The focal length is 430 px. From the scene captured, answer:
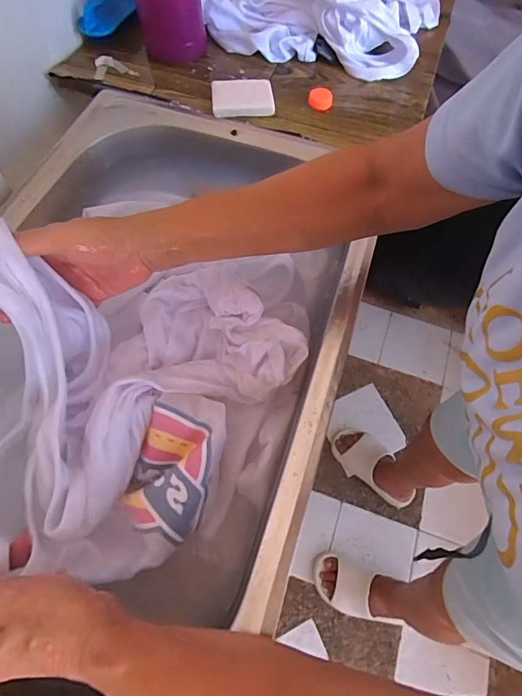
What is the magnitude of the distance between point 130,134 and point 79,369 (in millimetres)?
320

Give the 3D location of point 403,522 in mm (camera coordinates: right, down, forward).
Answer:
(370, 437, 1128)

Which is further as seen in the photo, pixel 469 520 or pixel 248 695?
pixel 469 520

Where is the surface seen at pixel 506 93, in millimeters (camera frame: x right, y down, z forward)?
(132, -136, 208)

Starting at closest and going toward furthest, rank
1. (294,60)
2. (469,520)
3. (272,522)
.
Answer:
(272,522)
(294,60)
(469,520)

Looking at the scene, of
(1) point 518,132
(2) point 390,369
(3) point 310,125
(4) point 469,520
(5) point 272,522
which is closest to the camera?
(1) point 518,132

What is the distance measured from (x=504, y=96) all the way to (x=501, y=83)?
0.034ft

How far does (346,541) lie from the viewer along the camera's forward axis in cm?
110.9

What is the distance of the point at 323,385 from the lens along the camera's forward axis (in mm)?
396

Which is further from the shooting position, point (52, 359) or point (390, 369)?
point (390, 369)

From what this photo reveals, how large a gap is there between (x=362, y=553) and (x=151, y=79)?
3.578 feet

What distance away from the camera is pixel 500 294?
0.765 feet

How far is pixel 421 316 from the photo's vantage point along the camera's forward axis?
4.456 ft

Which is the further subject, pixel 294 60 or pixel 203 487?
pixel 294 60

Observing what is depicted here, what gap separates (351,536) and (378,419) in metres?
0.309

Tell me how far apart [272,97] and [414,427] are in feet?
3.179

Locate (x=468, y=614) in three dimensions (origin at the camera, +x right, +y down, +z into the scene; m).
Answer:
(0.263, 0.329, 0.561)

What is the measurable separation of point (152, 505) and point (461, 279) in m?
1.100

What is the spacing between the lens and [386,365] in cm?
129.3

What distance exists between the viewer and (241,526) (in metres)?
0.408

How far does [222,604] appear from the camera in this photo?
39.0 centimetres

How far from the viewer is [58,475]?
373mm

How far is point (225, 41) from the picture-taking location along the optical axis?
590mm
